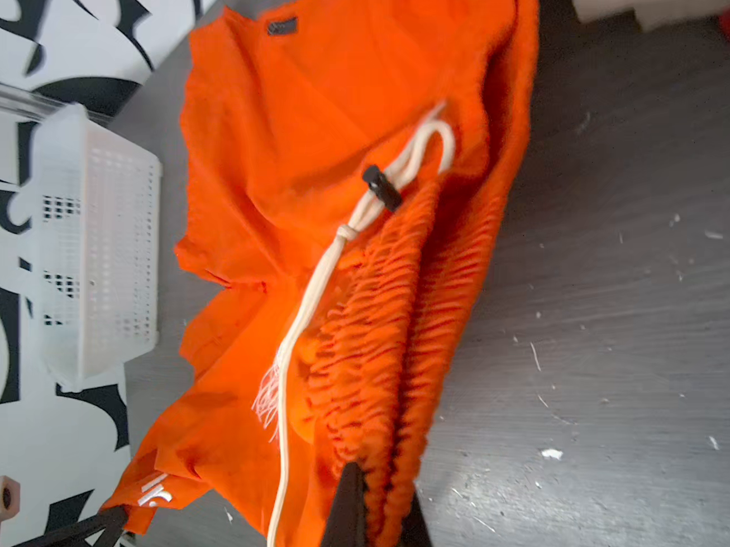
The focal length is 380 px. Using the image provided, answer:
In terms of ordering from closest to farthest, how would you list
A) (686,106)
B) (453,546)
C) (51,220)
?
(686,106)
(453,546)
(51,220)

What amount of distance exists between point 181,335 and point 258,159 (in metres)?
0.289

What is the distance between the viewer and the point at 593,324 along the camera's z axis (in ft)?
0.683

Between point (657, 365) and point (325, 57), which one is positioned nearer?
point (657, 365)

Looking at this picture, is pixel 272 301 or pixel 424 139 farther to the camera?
pixel 272 301

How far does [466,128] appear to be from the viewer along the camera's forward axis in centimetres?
19.4

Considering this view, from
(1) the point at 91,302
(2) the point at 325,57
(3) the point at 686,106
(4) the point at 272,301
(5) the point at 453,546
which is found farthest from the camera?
(1) the point at 91,302

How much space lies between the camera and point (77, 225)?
685 mm

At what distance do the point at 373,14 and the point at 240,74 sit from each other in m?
0.172

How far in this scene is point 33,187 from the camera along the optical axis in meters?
0.711

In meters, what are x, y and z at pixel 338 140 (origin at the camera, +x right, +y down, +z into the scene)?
(-0.022, -0.108, 0.333)

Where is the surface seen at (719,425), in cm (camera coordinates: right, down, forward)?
(17.5, 7.0, 17.0)

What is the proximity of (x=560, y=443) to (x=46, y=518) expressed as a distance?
2.663 feet

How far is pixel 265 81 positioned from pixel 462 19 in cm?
23.5

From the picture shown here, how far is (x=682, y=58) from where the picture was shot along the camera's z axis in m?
0.183

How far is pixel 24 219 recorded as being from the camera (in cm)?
69.6

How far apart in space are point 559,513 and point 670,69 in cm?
24.4

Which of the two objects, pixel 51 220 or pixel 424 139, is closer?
pixel 424 139

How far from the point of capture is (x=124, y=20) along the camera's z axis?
22.41 inches

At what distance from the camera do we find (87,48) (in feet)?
2.012

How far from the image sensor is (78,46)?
2.000ft

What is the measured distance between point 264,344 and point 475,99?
28.8 cm

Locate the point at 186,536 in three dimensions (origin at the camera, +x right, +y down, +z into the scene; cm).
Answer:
(-24.6, 34.6, 54.0)
